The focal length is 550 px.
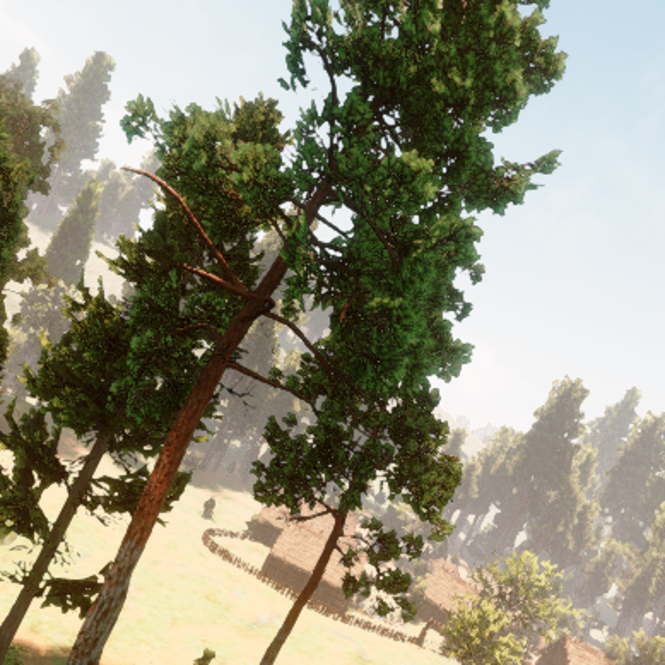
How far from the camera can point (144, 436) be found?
98.0 ft

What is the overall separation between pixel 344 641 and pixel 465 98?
53870mm

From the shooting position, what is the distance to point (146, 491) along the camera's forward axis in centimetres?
1913

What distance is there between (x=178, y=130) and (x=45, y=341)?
10996mm

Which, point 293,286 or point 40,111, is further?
point 40,111

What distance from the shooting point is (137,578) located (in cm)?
4861

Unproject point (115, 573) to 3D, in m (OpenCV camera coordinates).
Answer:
(-7.57, 8.48, 18.15)

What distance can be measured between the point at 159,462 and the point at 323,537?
59.8 metres

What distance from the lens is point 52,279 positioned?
182 ft

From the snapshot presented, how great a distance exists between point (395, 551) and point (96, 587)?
49.0 ft

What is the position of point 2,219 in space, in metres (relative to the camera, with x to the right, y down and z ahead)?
(-14.71, -4.74, 25.82)

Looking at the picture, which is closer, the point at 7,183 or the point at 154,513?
the point at 154,513

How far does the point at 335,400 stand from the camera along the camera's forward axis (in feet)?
82.9

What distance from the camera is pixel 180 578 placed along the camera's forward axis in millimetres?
52250

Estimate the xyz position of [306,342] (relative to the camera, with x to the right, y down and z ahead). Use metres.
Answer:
(-1.01, 0.59, 21.88)

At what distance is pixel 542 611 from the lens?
2387 inches

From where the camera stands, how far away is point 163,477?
63.3ft

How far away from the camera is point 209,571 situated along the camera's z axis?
55608 mm

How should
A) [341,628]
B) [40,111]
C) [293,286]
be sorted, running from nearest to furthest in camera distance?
1. [293,286]
2. [40,111]
3. [341,628]

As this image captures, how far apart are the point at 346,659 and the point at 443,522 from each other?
35.9 metres

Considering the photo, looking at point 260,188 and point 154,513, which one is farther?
point 260,188

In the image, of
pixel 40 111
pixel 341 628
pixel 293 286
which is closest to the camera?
pixel 293 286

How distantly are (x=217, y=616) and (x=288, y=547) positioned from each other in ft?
80.1
